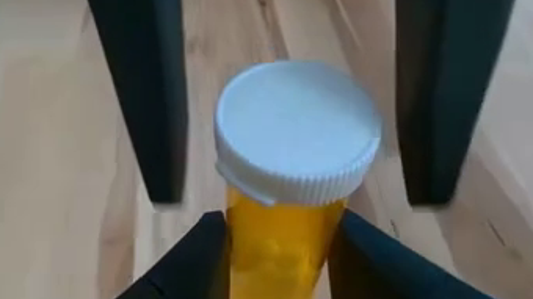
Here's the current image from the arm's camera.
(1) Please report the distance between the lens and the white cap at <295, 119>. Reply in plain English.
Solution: The distance from the camera to the white cap at <295, 119> is 7.9 centimetres.
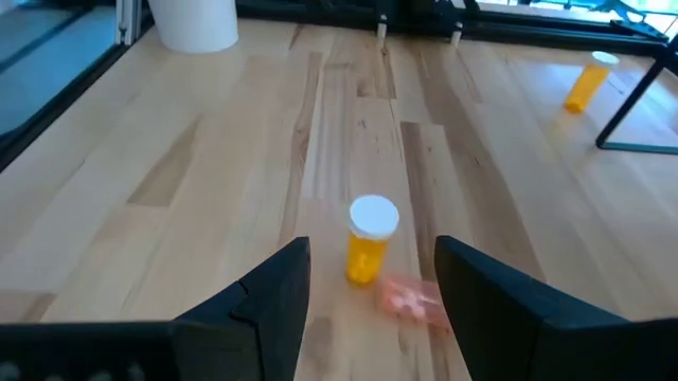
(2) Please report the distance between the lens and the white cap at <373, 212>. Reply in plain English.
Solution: The distance from the camera to the white cap at <373, 212> is 18.3 centimetres.
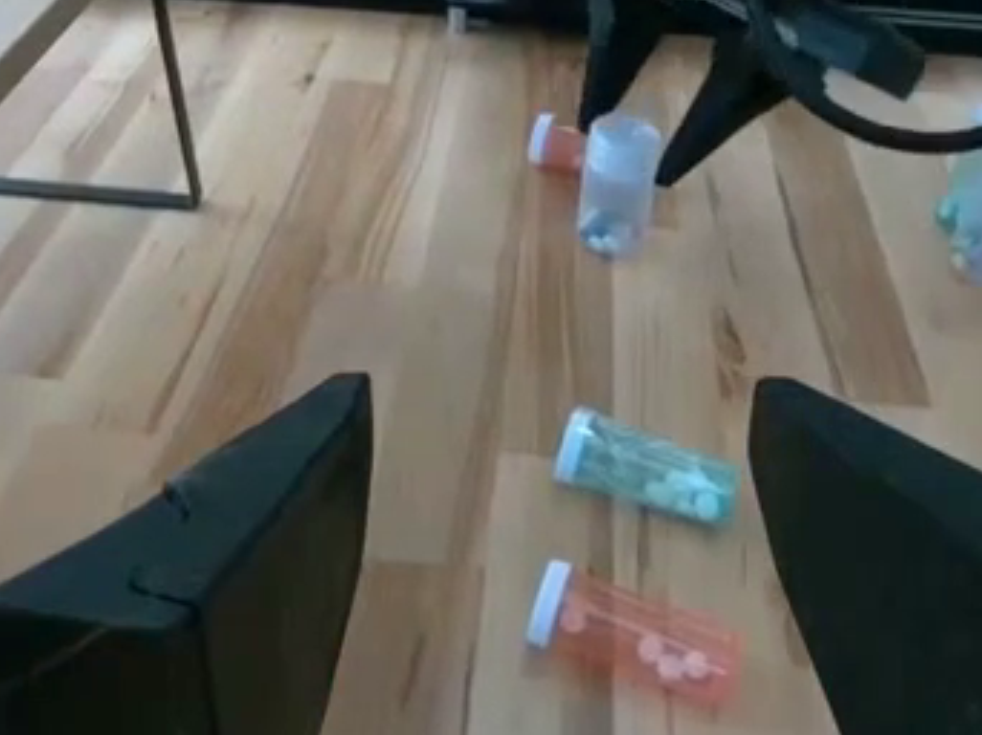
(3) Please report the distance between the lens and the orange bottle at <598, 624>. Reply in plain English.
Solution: The distance from the camera to the orange bottle at <598, 624> is 30.5 centimetres.
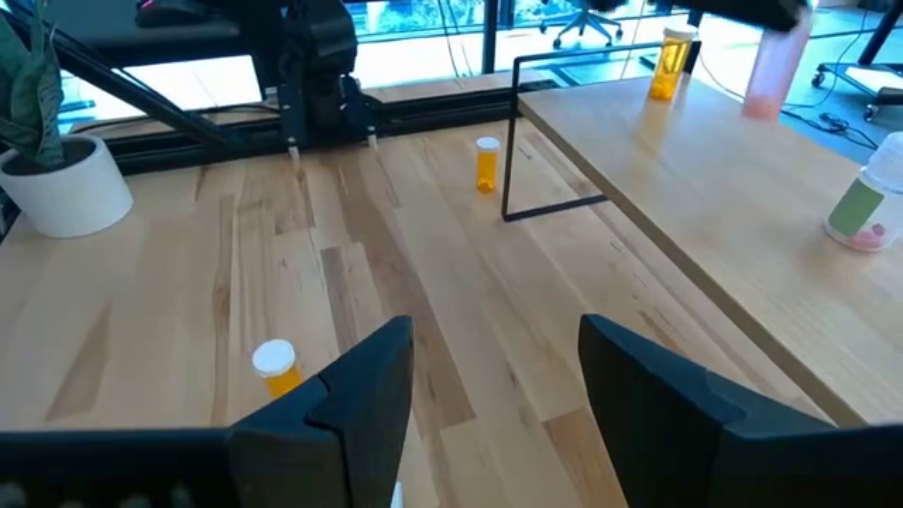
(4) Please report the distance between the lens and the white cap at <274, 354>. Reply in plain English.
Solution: The distance from the camera to the white cap at <274, 354> is 30.4 centimetres.
